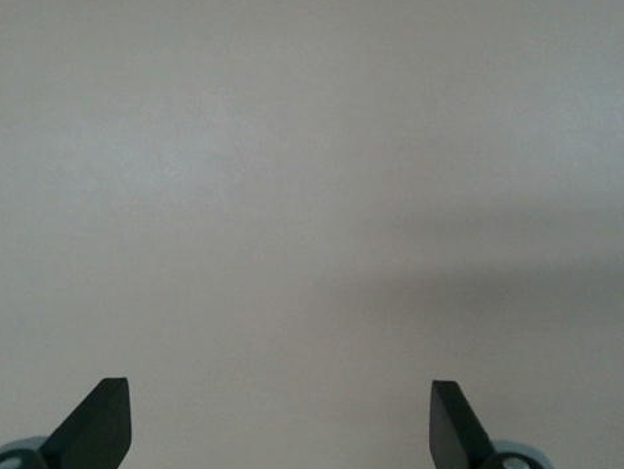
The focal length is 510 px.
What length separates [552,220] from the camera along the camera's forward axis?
0.626 meters

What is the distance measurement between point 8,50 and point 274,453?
1.998ft

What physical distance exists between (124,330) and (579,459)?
607 millimetres

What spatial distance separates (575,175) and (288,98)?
1.194 feet

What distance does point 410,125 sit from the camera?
61.8 cm

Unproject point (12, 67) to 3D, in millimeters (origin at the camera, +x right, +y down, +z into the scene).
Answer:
(-372, -207, 622)

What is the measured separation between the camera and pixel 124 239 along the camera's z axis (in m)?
0.642

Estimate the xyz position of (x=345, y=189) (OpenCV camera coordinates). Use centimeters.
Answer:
(4.1, -5.6, 62.8)

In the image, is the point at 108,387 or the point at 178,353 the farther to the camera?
the point at 178,353

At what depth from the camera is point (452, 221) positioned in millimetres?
630

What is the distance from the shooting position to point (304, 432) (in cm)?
66.4

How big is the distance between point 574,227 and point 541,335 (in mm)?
141

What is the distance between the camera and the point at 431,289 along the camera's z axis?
2.098 feet

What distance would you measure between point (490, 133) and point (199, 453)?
1.804 ft

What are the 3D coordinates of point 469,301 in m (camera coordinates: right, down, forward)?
(0.197, 0.083, 0.640)

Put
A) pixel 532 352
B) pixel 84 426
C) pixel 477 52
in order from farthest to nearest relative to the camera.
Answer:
pixel 532 352, pixel 477 52, pixel 84 426

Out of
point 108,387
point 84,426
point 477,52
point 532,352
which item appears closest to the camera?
point 84,426

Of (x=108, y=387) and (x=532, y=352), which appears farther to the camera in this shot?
(x=532, y=352)

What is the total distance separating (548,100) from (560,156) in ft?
0.226

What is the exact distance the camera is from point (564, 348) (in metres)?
0.643

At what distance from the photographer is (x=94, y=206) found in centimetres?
63.8

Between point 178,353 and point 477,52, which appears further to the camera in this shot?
point 178,353

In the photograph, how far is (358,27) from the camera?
607 mm
